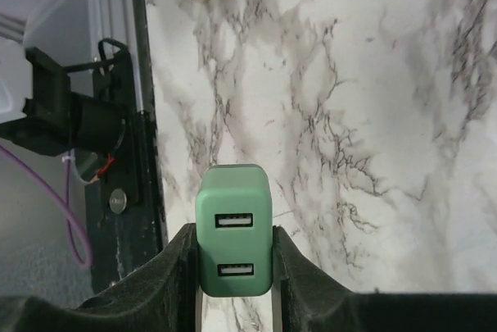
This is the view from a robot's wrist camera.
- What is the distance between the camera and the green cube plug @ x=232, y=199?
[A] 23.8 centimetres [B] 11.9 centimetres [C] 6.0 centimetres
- B
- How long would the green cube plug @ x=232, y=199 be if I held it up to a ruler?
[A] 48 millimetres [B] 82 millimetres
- A
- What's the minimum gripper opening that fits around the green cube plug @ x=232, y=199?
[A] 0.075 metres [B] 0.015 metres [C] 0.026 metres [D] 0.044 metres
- C
